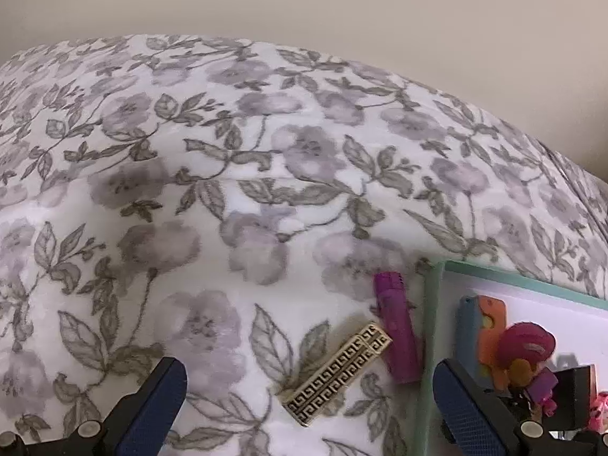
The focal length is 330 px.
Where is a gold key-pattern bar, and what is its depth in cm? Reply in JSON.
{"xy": [337, 373], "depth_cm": 19.3}
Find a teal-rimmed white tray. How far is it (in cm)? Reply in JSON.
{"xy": [432, 348], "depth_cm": 19.4}
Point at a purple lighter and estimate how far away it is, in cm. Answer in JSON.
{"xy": [397, 327], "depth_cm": 21.7}
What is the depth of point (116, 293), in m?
0.208
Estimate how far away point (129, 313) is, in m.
0.204
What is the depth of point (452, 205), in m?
0.279
